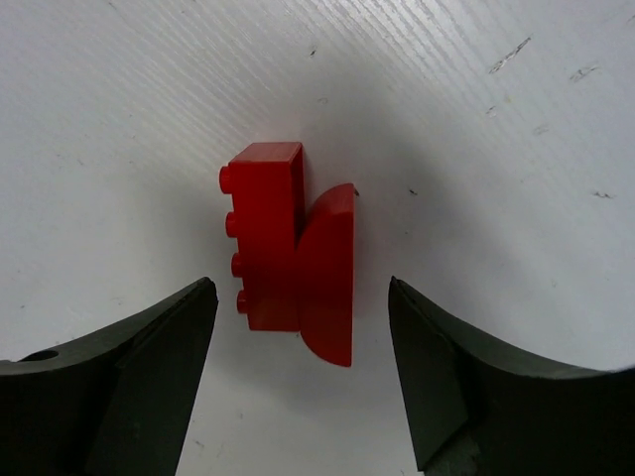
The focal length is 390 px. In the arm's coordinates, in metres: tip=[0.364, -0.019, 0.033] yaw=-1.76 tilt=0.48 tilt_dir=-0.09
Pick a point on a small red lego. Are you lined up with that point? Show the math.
Small red lego: pixel (294, 268)
Where the gripper would land: (301, 287)
Gap right in the picture ~ -0.001 m
Gap up in the picture ~ 0.015 m
Picture right, in the arm's axes = (cos(yaw), sin(yaw)) = (cos(-1.76), sin(-1.76)) = (-0.188, -0.982)
Picture up, in the arm's axes = (-sin(yaw), cos(yaw)) = (0.982, -0.188)
Move = gap right * picture right + gap up * picture up = -0.001 * (-0.188, -0.982) + 0.015 * (0.982, -0.188) = (0.015, -0.002) m
Target = tip + move = (0.364, -0.019) + (0.015, -0.002) = (0.379, -0.021) m
Length of the move = sqrt(0.015**2 + (-0.002)**2) = 0.015 m
Lined up (within 0.02 m)? 0.015 < 0.02, so yes
